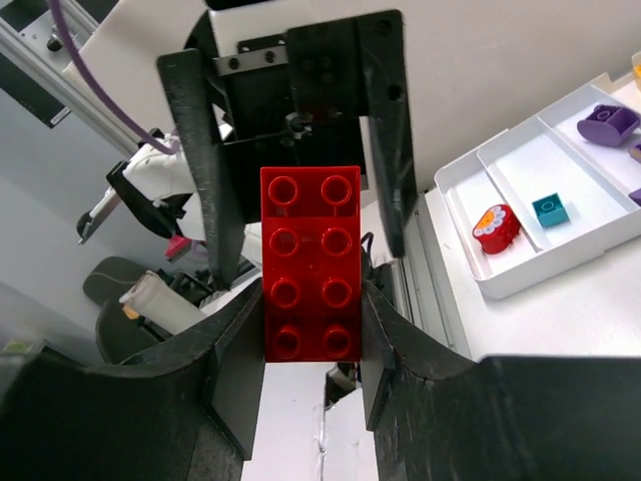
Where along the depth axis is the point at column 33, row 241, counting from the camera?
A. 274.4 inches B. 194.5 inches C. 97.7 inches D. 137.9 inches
C
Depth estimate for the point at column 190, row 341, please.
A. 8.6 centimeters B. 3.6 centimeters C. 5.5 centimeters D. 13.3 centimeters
A
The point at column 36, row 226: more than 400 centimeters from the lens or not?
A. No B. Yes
A
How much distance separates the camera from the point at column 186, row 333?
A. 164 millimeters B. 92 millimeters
B
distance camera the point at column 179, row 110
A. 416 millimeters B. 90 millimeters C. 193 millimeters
C
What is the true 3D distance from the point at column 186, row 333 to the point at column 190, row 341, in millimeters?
7 millimeters
